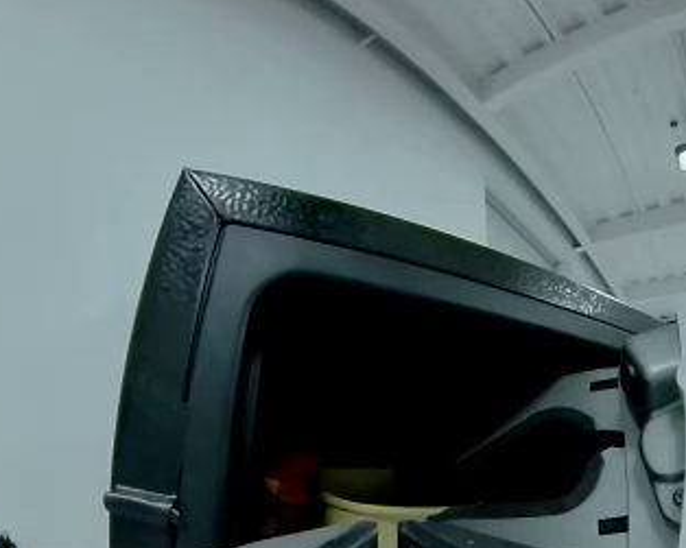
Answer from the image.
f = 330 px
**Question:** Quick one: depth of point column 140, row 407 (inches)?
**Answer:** approximately 3.3 inches

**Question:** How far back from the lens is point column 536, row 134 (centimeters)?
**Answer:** approximately 200.7 centimeters

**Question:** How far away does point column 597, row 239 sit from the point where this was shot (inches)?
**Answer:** approximately 101.6 inches

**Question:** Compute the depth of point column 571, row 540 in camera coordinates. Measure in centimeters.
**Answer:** approximately 7.2 centimeters

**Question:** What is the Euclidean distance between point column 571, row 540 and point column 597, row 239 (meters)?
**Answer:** approximately 3.392 meters

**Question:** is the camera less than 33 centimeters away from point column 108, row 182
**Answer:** no

